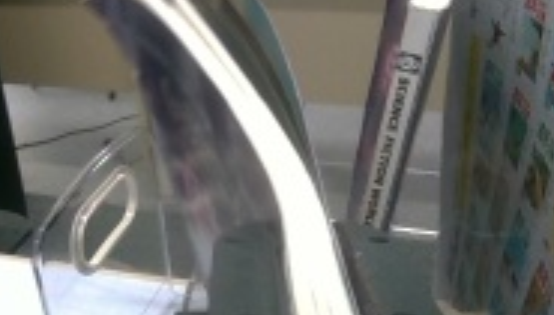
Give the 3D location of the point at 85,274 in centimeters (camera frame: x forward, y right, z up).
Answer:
(35.1, -10.6, -6.5)

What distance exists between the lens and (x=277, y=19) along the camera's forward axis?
160.2 cm

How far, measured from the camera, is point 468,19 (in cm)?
30.9

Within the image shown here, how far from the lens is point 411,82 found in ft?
0.56

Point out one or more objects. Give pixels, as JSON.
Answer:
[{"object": "thin magazine", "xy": [321, 313]}]

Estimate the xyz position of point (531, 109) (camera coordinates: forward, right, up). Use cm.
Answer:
(24.7, 9.3, 1.7)

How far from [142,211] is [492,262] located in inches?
10.32

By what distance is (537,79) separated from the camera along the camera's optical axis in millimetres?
240

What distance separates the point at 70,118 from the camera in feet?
8.01

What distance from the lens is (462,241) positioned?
0.34 meters

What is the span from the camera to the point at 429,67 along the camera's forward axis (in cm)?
17.1

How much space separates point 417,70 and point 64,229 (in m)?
0.22

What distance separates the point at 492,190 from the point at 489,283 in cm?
4.1

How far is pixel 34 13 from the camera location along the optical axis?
1.74 m
